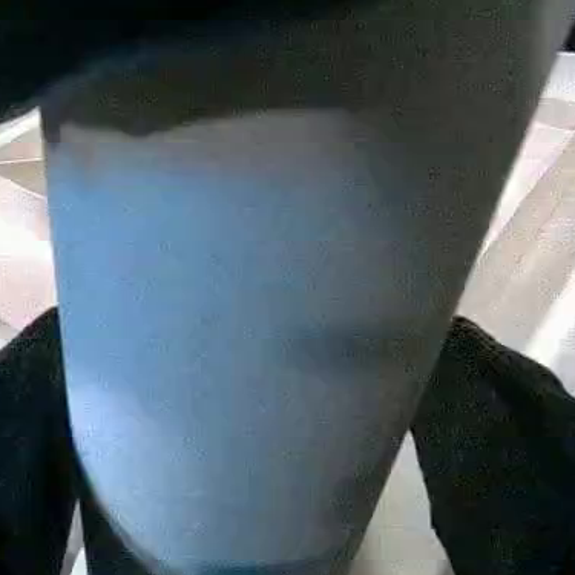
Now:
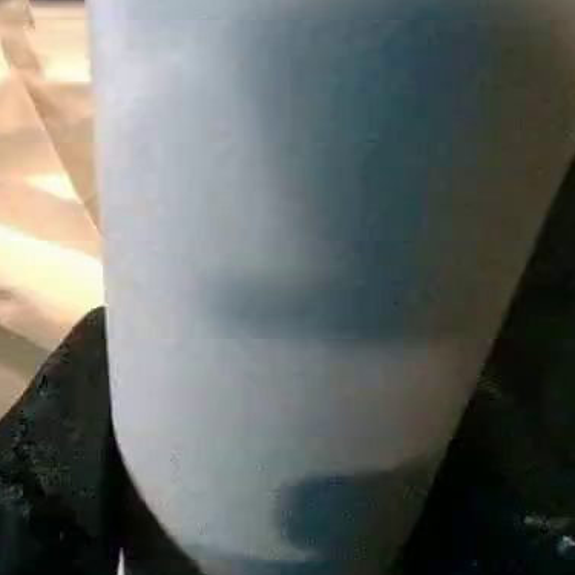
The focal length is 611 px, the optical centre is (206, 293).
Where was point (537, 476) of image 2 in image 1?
on the gripper
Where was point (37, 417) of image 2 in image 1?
on the gripper
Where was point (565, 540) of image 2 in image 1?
on the gripper
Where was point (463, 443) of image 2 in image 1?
on the gripper
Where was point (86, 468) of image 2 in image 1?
on the gripper
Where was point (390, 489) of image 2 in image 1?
on the gripper
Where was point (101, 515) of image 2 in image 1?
on the gripper
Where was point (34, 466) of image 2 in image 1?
on the gripper
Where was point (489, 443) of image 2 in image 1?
on the gripper
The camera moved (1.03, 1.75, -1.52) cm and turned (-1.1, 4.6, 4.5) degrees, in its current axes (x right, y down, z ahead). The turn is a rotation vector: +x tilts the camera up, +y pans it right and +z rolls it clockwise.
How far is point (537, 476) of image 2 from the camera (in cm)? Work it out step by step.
Same point in image 1: it moves with the camera, so can't triangulate
Estimated depth ~ 6.2 cm
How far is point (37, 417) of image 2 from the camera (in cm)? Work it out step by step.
Same point in image 1: it moves with the camera, so can't triangulate
Estimated depth ~ 6.8 cm
